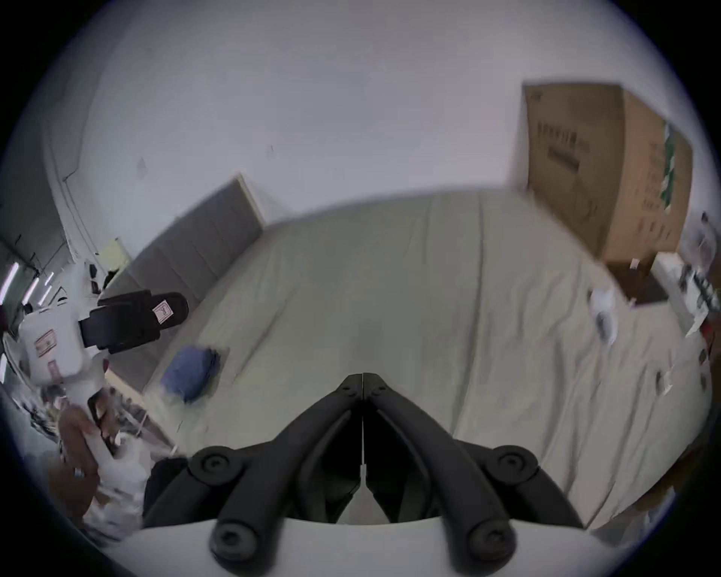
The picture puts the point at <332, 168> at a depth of 957 millimetres.
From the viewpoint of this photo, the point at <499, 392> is 270 millimetres away.
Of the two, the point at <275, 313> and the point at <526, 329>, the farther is the point at <275, 313>.
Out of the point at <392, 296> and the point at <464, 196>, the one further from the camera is the point at <464, 196>.
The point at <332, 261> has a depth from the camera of 668 millimetres.
